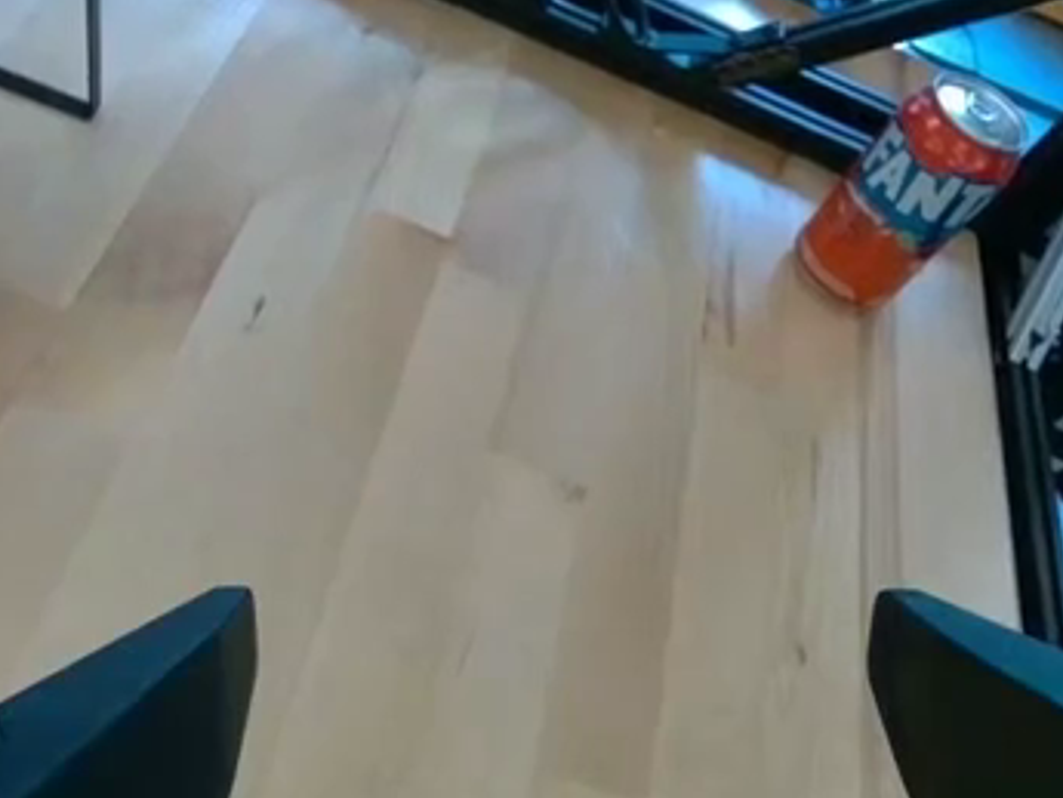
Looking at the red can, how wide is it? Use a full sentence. To grasp the red can, the gripper must open about 6.0 centimeters.
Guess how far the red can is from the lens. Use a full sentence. The camera sees the red can at a depth of 49.4 centimeters.
